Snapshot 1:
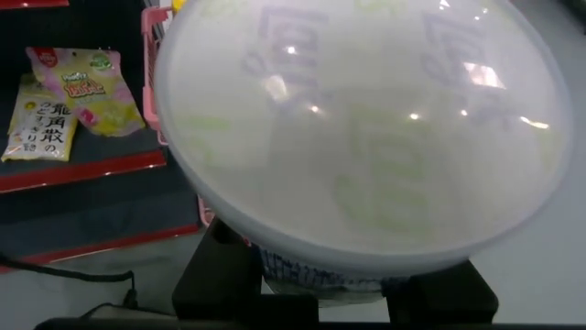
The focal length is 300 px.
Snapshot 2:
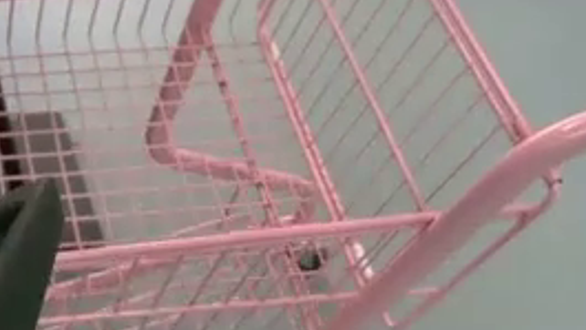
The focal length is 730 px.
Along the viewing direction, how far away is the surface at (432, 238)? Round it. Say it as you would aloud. forty-five centimetres
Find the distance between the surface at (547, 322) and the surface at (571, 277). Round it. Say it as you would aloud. twelve centimetres
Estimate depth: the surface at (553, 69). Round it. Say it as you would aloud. one hundred eighty-one centimetres
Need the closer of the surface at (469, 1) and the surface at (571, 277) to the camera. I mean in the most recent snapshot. the surface at (571, 277)
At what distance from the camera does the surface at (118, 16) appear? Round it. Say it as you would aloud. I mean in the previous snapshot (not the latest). seventy centimetres
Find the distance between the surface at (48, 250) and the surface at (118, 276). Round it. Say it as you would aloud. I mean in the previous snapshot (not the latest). twenty-two centimetres
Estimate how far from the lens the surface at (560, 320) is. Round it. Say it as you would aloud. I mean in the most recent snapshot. one hundred thirty-two centimetres
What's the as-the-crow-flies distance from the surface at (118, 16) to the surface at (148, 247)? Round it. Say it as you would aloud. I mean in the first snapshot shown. seventy-four centimetres
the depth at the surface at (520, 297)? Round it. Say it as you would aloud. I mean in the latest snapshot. one hundred thirty-two centimetres
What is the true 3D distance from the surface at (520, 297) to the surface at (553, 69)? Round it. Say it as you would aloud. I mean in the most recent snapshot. seventy-two centimetres
